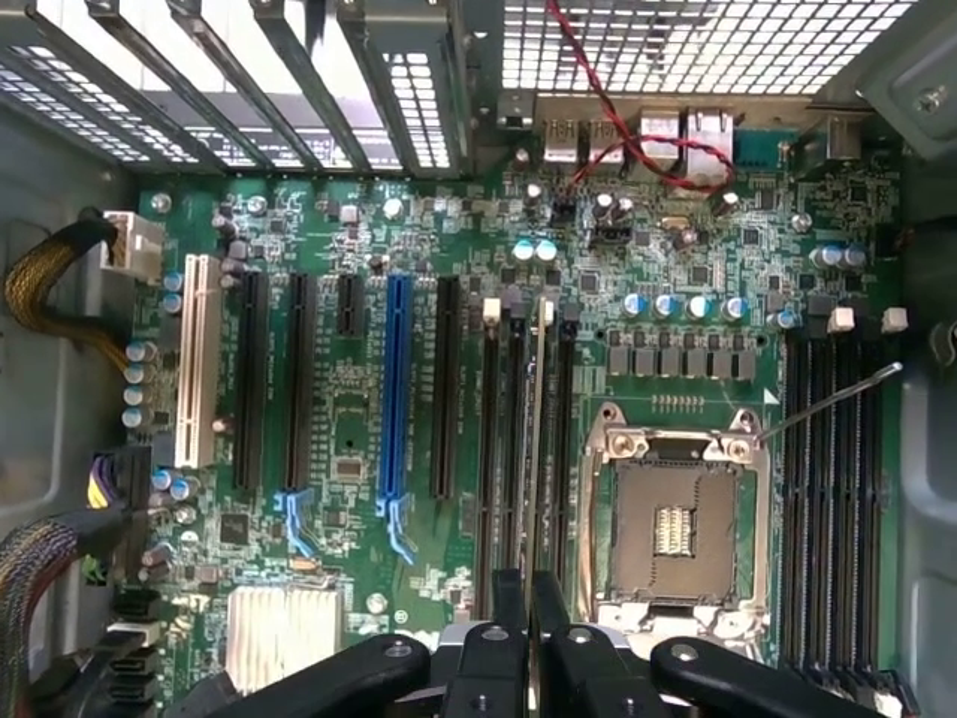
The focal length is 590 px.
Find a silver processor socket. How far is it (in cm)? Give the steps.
Pixel: (676, 516)
Edge pixels: (582, 529), (767, 532)
Span in the image = √((767 − 582)² + (532 − 529)²) = 185 px
Actual span ≈ 7.7 cm
Distance from the camera = focal length × actual span / span in the image = 590 × 7.7 / 185 = 24.6 cm
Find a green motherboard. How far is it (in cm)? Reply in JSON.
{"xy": [347, 442], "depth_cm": 24.8}
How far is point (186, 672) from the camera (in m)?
0.25
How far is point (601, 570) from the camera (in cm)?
24.3
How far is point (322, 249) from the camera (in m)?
0.25
